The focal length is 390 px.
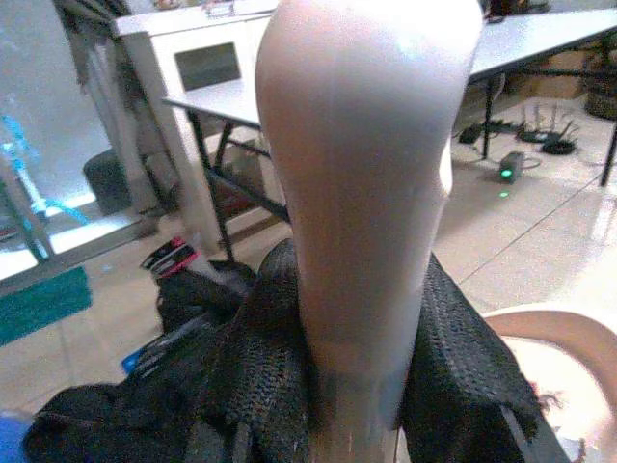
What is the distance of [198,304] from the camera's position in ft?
2.98

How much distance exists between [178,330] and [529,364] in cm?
67.8

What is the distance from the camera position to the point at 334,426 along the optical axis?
69mm

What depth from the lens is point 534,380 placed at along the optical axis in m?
0.56

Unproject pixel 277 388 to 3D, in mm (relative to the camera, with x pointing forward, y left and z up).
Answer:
(55, 5, -22)

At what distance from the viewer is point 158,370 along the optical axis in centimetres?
81.8

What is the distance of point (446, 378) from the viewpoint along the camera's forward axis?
56 mm

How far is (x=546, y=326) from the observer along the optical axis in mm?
580

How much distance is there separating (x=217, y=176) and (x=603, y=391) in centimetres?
92.4

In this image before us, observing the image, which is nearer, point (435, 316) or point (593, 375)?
point (435, 316)

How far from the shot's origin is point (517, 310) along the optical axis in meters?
0.59

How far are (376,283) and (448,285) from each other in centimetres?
2.3

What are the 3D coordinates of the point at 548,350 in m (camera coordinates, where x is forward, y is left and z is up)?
(0.578, -0.353, -0.175)

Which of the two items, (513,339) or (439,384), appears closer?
(439,384)

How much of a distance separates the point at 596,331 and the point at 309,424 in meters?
0.61

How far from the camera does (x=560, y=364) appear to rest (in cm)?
56.2

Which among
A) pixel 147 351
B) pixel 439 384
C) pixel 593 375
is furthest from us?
pixel 147 351
